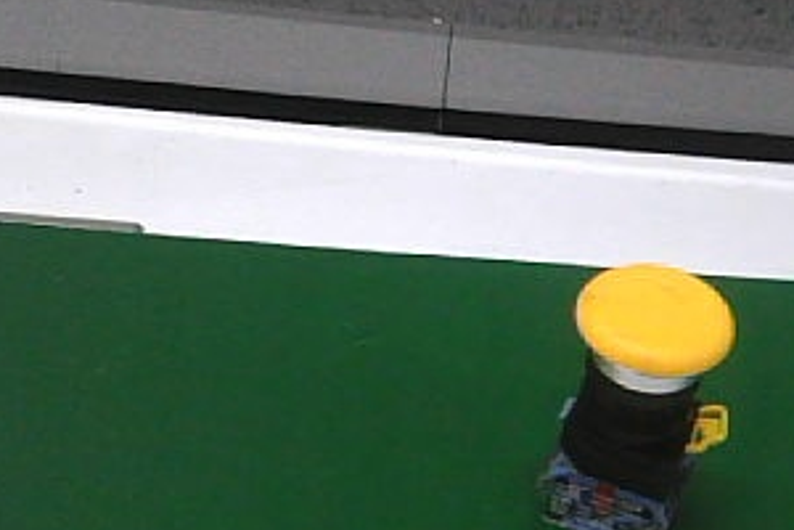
the yellow button, width
Give it in millimetres. Return JSON. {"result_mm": 38}
What's the camera's distance to the yellow button, in millimetres? Return JSON. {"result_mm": 310}
